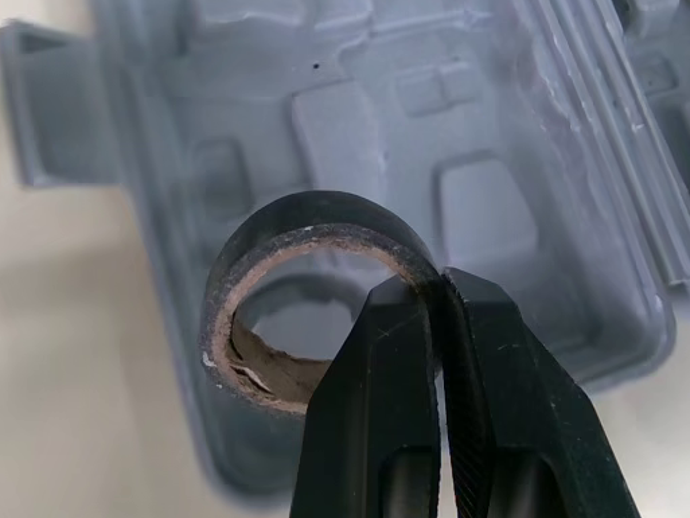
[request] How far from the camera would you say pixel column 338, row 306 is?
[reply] Maybe 13cm.
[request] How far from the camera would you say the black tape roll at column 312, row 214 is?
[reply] Maybe 8cm.
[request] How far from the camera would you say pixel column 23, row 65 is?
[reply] Maybe 12cm.
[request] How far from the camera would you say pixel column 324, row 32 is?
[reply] Maybe 15cm.
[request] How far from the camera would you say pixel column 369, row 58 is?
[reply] Maybe 15cm.
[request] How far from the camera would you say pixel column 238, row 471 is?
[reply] Maybe 11cm.
